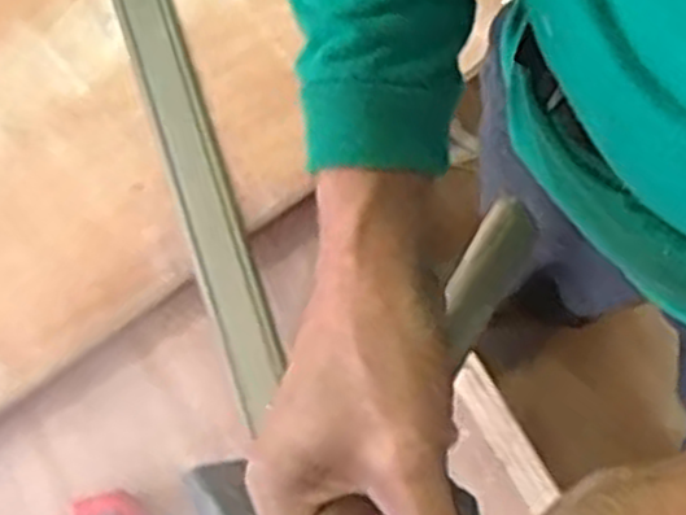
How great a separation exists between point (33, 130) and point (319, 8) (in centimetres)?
81.3

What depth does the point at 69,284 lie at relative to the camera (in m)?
1.076

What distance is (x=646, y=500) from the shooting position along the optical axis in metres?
0.392

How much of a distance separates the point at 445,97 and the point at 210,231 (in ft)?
2.263

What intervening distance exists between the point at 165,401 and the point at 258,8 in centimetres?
43.9

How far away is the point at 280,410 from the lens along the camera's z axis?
39.3cm

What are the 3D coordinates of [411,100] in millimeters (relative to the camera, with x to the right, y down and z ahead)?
(30, -62, 399)

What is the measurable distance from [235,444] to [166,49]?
440 millimetres

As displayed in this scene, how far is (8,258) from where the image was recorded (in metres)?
1.098

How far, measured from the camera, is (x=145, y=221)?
1.089m

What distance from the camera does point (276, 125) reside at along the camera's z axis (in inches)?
42.61

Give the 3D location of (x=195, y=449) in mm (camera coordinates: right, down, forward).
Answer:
(-143, 197, 1044)

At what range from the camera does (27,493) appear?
1.084 metres

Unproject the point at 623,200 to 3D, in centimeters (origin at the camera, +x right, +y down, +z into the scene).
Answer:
(12.2, -2.5, 41.5)

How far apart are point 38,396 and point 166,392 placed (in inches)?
5.09

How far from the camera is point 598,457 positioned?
4.195 ft

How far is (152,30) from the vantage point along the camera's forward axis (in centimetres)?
115.5
